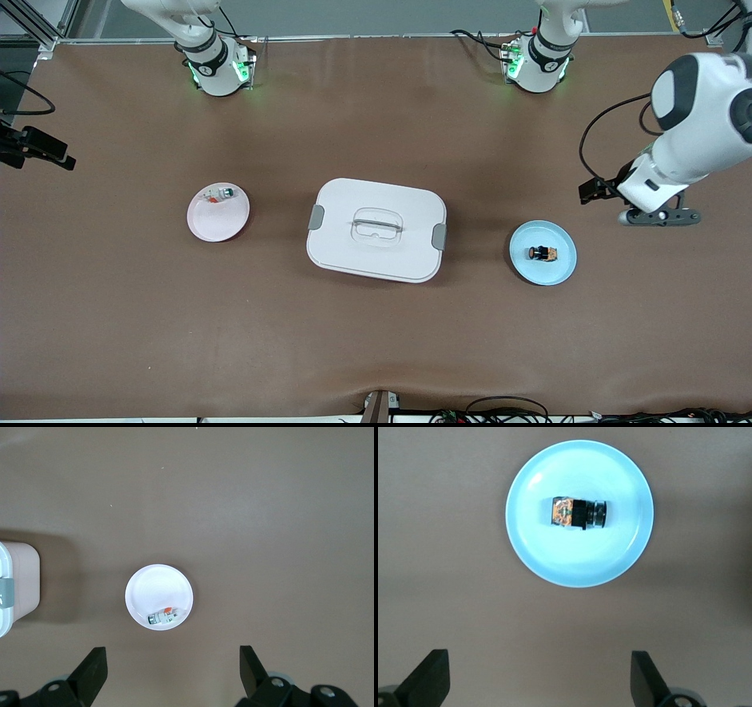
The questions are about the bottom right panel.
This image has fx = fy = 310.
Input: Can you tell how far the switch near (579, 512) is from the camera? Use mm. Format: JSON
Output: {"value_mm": 375}
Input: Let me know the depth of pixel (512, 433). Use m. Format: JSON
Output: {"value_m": 0.380}
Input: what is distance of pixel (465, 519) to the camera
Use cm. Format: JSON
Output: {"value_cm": 40.8}
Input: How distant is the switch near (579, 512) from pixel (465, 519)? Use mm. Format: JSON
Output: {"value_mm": 154}
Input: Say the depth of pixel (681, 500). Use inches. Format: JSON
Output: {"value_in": 15.8}
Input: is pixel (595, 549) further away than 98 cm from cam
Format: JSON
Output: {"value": false}
